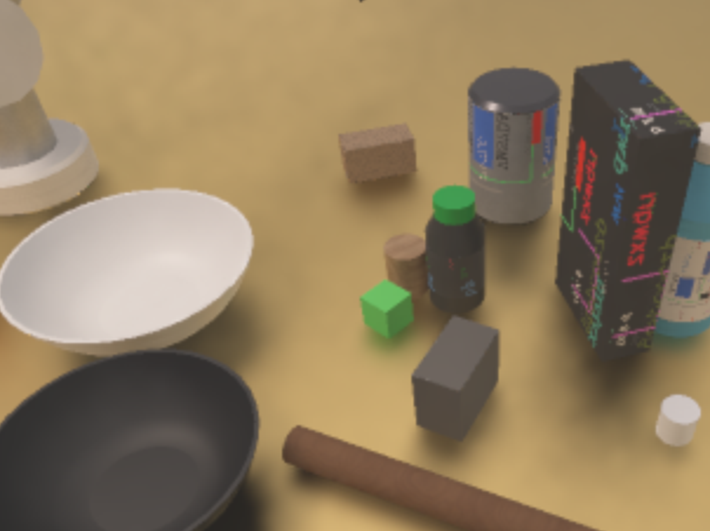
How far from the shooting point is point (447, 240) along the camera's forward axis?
1.700 feet

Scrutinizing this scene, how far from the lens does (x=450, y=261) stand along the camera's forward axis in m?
0.526

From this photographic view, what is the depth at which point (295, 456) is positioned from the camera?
445 mm

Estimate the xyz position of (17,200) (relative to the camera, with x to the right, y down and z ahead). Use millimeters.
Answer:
(-289, -51, 715)

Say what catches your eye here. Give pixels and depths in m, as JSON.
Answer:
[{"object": "box", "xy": [377, 153], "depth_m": 0.699}, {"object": "can", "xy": [513, 144], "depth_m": 0.583}, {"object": "bottle", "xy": [706, 233], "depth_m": 0.449}]

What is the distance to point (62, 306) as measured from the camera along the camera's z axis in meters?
0.593

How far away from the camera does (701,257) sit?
461mm

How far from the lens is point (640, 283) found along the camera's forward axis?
455mm

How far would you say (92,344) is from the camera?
502mm

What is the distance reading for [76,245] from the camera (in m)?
0.625
